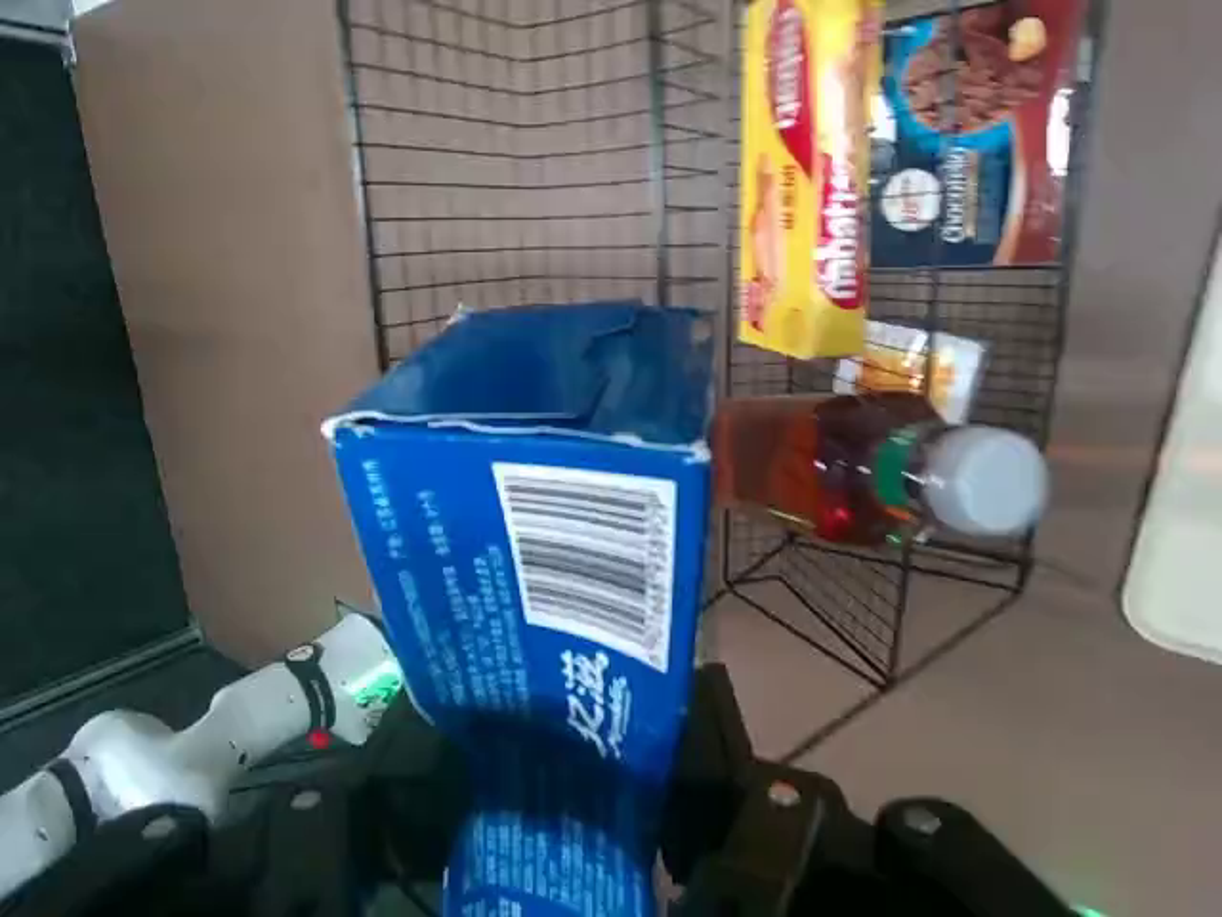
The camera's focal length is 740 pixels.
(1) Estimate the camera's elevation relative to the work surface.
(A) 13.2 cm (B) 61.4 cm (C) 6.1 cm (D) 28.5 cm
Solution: (B)
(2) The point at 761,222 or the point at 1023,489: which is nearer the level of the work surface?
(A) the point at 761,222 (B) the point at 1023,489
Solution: (A)
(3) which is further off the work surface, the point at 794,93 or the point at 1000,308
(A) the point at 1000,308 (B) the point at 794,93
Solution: (B)
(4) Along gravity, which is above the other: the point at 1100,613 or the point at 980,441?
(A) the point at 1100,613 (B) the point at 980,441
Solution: (B)
